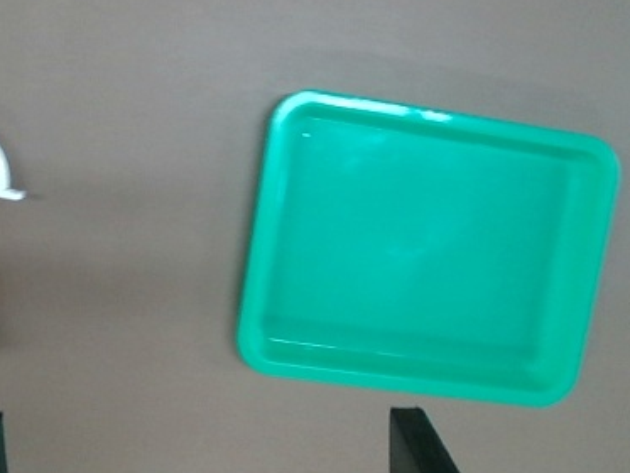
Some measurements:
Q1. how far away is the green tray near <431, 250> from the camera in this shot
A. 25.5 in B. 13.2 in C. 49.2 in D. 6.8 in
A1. A

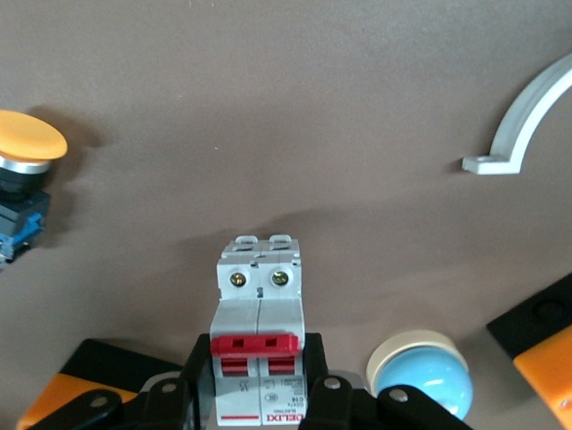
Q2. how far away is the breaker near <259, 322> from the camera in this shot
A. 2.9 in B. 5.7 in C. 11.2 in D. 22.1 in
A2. B

